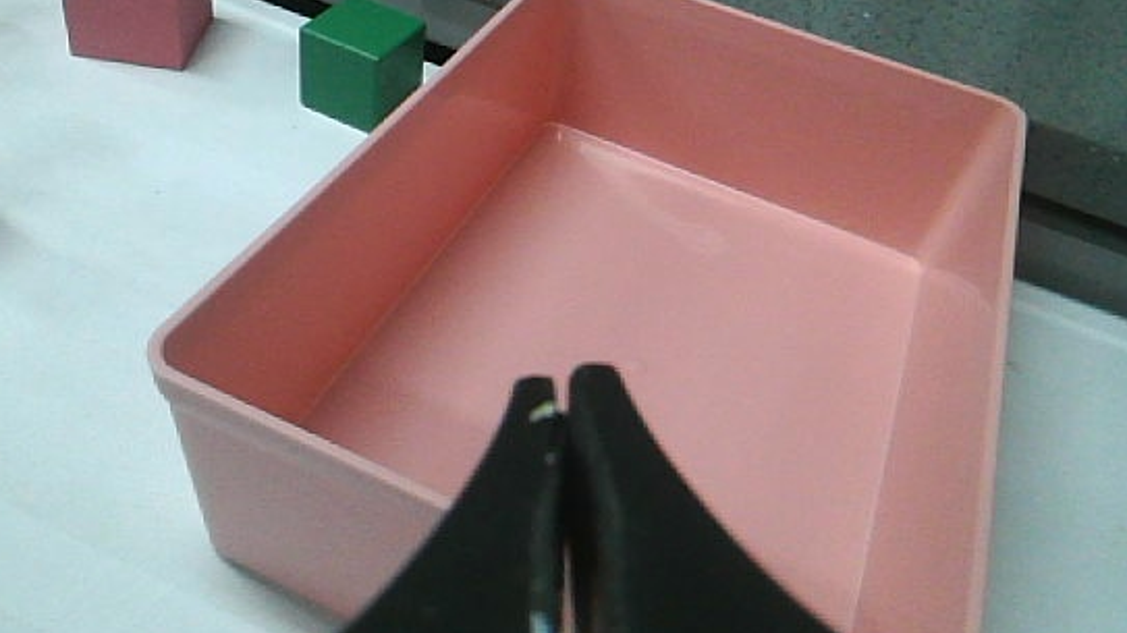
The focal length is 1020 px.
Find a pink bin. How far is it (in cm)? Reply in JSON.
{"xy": [658, 183], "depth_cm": 55.3}
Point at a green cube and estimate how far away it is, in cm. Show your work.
Position in the image: (360, 54)
Opposite edges: (337, 120), (379, 5)
Span in the image = sqrt((379 - 337)^2 + (120 - 5)^2) = 122 px
Real span ≈ 6.7 cm
Depth = focal length * real span / span in the image = 1020 * 6.7 / 122 = 56.0 cm
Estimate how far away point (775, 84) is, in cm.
51.7
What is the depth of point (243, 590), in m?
0.348
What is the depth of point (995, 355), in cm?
35.2
